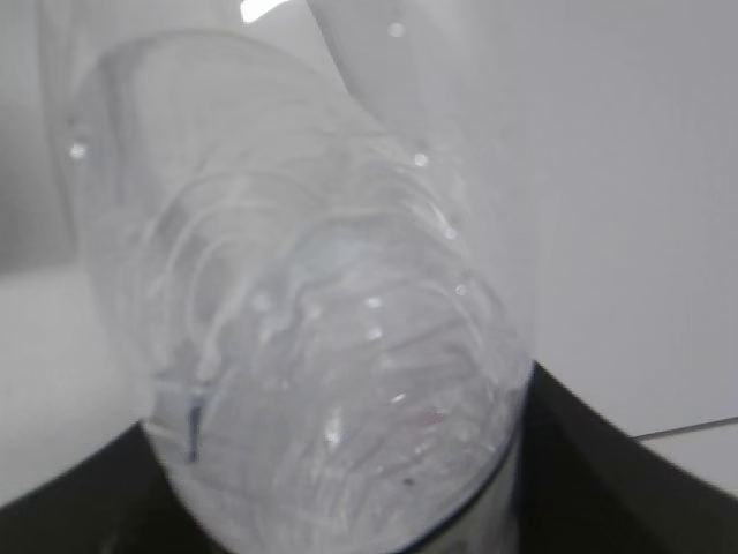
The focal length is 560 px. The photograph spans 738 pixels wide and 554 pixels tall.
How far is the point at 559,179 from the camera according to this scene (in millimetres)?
316

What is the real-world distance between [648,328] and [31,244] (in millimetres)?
291

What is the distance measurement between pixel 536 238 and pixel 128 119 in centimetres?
21.9

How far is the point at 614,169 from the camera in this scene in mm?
297

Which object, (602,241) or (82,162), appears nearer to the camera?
(82,162)

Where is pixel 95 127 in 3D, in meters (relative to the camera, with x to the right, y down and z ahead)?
(-0.120, -0.056, 0.248)

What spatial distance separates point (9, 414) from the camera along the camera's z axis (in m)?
0.19

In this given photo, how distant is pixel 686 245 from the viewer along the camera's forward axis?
0.923 ft

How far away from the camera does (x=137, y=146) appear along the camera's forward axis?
9.72 inches

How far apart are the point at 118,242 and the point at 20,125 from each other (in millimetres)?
63

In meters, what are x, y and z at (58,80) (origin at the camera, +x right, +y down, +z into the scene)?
(-0.138, -0.077, 0.251)

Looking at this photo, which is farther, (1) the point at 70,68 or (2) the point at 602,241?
(2) the point at 602,241

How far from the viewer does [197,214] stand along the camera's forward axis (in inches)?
9.53

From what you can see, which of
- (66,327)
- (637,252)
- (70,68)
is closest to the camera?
(66,327)

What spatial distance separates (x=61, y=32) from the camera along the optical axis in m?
0.26

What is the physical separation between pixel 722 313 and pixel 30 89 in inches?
13.14

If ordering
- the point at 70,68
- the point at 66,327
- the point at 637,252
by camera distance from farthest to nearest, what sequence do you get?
the point at 637,252, the point at 70,68, the point at 66,327

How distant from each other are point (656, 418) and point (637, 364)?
0.098ft

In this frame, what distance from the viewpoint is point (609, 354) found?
12.44 inches

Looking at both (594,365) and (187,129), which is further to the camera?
(594,365)

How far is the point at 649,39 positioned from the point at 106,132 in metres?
0.26

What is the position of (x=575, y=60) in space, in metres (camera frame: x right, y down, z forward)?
(0.107, -0.102, 0.298)

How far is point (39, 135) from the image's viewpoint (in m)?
0.24
